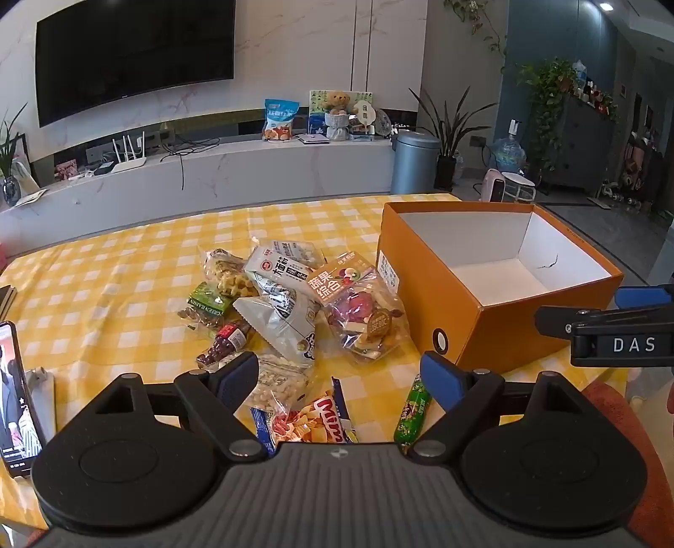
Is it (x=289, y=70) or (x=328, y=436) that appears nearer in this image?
(x=328, y=436)

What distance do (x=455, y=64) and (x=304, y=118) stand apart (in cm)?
114.0

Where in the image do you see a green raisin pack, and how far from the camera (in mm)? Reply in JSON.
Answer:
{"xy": [207, 302], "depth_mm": 347}

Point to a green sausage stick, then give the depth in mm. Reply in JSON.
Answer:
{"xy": [413, 411], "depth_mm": 270}

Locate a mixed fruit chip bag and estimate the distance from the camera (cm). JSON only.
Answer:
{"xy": [362, 312], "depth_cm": 31.3}

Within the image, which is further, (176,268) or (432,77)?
(432,77)

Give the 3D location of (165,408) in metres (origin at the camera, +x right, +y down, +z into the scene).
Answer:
(-0.059, 0.044, 0.089)

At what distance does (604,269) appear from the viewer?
0.359 m

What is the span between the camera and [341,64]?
1.526 meters

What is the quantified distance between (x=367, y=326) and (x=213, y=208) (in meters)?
1.504

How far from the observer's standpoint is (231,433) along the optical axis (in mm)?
67

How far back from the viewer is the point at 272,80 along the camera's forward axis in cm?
147.7

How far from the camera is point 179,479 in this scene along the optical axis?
4.8cm

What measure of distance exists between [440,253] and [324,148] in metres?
1.329

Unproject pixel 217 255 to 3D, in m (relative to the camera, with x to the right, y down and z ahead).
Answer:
(-0.153, -0.032, 0.378)

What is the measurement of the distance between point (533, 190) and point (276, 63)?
1878mm

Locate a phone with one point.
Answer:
(15,401)

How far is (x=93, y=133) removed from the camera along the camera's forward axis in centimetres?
125.5

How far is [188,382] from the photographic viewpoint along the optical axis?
8.9 centimetres

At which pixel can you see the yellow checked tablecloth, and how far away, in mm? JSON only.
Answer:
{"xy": [105, 287], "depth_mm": 395}

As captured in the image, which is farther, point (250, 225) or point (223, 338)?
point (250, 225)

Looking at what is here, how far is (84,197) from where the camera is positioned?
125.1 centimetres
